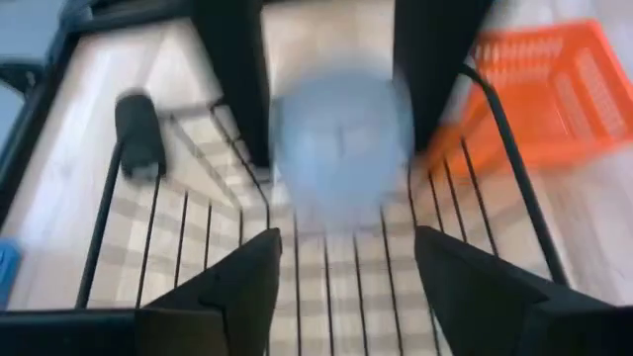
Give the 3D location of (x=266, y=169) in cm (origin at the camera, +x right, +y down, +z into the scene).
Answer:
(-1.1, -0.2, 6.8)

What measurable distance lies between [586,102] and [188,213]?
358 millimetres

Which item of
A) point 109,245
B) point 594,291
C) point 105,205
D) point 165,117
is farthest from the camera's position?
point 165,117

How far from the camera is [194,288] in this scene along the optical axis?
0.212 feet

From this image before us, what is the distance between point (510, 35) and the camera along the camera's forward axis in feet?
0.83

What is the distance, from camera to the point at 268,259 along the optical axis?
85mm

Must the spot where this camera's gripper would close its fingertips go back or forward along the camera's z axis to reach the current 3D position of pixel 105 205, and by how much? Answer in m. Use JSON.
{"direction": "forward", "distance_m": 0.069}

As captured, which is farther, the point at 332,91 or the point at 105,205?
the point at 105,205

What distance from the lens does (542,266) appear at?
0.779 ft

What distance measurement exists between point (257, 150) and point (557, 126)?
1.007ft

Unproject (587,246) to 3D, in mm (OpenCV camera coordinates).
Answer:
(201, 49, 238)

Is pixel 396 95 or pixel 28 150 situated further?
pixel 28 150

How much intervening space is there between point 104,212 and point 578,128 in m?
0.35

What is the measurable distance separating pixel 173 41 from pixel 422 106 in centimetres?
44.5

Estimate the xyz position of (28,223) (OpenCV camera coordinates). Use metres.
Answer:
(-0.311, 0.046, 0.338)

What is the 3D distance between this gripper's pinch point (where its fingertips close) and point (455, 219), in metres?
0.18

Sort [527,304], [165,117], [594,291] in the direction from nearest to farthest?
[527,304] < [594,291] < [165,117]

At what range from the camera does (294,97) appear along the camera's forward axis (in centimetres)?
6.6

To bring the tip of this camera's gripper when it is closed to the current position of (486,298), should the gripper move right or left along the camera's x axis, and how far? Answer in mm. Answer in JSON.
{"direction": "right", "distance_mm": 26}

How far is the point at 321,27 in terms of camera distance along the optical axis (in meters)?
0.38

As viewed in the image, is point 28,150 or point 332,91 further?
point 28,150

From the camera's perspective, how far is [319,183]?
6.1cm

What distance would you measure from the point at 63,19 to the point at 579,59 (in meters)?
0.62

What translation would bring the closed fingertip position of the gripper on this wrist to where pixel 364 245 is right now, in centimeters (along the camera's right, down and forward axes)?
(2.8, 3.5, 15.8)

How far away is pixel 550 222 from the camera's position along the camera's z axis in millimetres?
249

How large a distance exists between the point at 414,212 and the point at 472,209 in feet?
0.15

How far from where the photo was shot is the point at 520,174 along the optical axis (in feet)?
0.47
